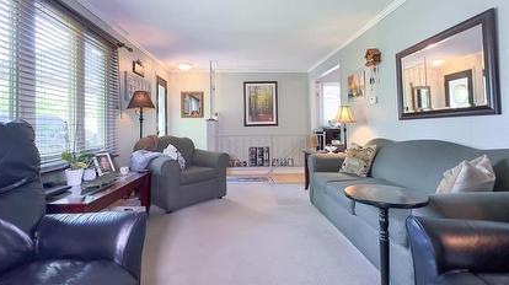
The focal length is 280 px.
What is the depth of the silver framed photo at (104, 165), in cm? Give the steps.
Endpoints: (101, 152), (107, 174)
Physical size ≈ 22.6 cm
Apparent size = √((107 - 101)² + (174 - 152)²) = 23 px
Distance = focal length × physical size / apparent size = 280 × 22.6 / 23 = 275.1 cm
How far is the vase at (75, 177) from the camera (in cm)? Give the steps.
Endpoints: (65, 172), (84, 172)
Physical size ≈ 14.5 cm
Apparent size = 84 - 65 = 19 px
Distance = focal length × physical size / apparent size = 280 × 14.5 / 19 = 213.7 cm
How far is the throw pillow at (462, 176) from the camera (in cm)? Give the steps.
Endpoints: (439, 183), (495, 180)
Physical size ≈ 33.3 cm
Apparent size = √((495 - 439)² + (183 - 180)²) = 56 px
Distance = focal length × physical size / apparent size = 280 × 33.3 / 56 = 166.5 cm
